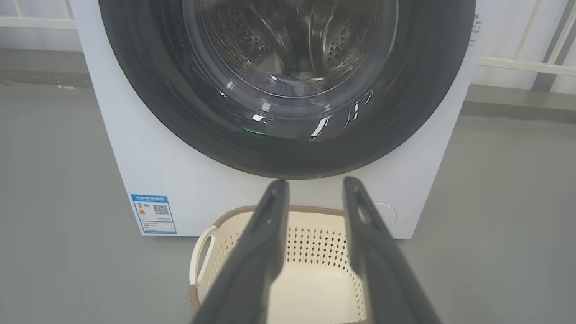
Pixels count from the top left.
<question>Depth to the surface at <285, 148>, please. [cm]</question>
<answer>50.1 cm</answer>
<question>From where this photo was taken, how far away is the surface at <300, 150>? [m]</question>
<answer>0.499 m</answer>
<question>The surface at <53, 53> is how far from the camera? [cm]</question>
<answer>144.6 cm</answer>
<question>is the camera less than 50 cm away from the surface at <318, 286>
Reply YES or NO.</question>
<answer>NO</answer>
